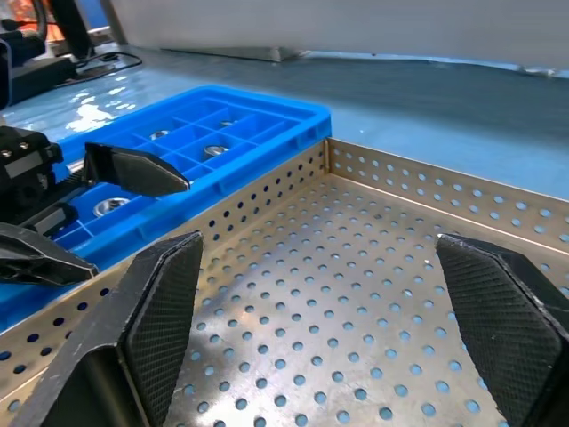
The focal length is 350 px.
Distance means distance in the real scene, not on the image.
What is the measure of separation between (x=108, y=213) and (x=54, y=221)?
0.277ft

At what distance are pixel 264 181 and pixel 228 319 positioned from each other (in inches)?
4.92

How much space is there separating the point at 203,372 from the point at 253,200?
146mm

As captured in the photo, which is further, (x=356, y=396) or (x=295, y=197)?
(x=295, y=197)

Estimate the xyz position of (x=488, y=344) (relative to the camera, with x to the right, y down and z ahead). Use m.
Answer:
(0.047, 0.029, 0.077)

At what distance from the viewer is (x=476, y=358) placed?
0.081m

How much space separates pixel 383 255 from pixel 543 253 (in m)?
0.105

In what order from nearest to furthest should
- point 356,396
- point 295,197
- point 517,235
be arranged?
point 356,396 < point 517,235 < point 295,197

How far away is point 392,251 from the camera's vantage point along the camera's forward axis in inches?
10.28

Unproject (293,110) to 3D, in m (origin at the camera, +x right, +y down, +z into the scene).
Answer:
(0.017, -0.112, 0.374)

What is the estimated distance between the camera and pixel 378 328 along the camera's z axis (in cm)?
20.9

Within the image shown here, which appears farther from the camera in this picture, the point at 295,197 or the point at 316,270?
the point at 295,197

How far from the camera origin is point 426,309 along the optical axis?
0.215 m

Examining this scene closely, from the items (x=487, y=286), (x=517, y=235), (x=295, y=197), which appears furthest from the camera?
(x=295, y=197)

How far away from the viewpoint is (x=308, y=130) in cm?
33.0

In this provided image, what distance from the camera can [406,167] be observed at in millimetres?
296

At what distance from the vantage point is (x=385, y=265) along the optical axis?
24.9cm

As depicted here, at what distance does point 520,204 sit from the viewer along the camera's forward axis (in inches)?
9.57

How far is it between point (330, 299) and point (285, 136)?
0.502 ft

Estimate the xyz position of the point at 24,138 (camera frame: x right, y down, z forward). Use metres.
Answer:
(-0.138, -0.042, 0.189)

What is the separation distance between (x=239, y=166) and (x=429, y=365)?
0.624 ft

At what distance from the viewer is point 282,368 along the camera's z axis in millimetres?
199

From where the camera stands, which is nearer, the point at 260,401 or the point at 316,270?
the point at 260,401
